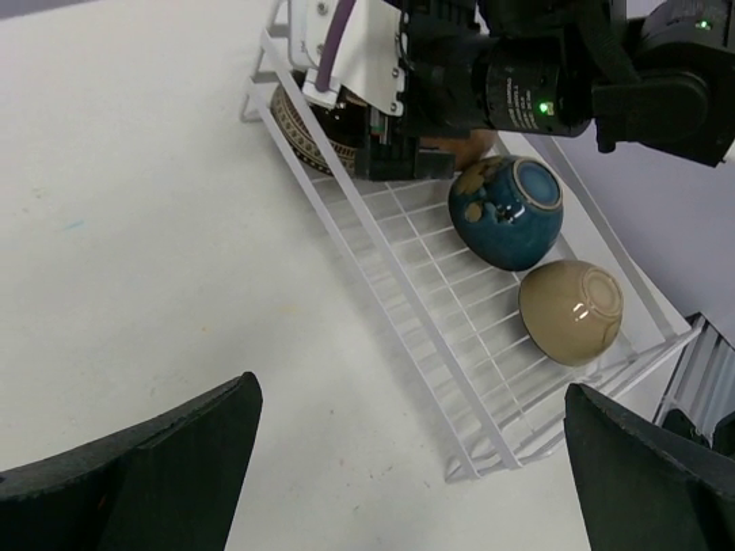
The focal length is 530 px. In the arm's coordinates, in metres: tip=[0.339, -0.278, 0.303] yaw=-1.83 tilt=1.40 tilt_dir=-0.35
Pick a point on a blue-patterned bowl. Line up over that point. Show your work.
Blue-patterned bowl: at (507, 197)
Going straight down, the gripper lands at: (230, 522)
Gap right in the image ≈ 0.175 m
Gap up in the image ≈ 0.288 m
Image right, in the arm's axes = (cos(yaw), sin(yaw)) = (cos(-1.83), sin(-1.83)) = (-0.256, -0.967)
Image up, in the arm's axes = (-sin(yaw), cos(yaw)) = (0.967, -0.256)
Move = gap right · image right + gap up · image up = 0.175 · (-0.256, -0.967) + 0.288 · (0.967, -0.256) = (0.234, -0.243) m
Target = tip + move = (0.339, -0.278) + (0.234, -0.243) = (0.573, -0.521) m
Distance to move = √(0.234² + (-0.243)²) = 0.337 m
Lined up already (within 0.02 m)? 0.337 ≥ 0.02, so no
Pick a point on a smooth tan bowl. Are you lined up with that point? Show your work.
Smooth tan bowl: at (571, 299)
Going straight down, the gripper lands at: (230, 522)
Gap right in the image ≈ 0.252 m
Gap up in the image ≈ 0.208 m
Image right, in the arm's axes = (cos(yaw), sin(yaw)) = (cos(-1.83), sin(-1.83)) = (-0.256, -0.967)
Image up, in the arm's axes = (-sin(yaw), cos(yaw)) = (0.967, -0.256)
Move = gap right · image right + gap up · image up = 0.252 · (-0.256, -0.967) + 0.208 · (0.967, -0.256) = (0.137, -0.297) m
Target = tip + move = (0.339, -0.278) + (0.137, -0.297) = (0.476, -0.575) m
Distance to move = √(0.137² + (-0.297)²) = 0.327 m
Lined up (within 0.02 m)? 0.327 ≥ 0.02, so no
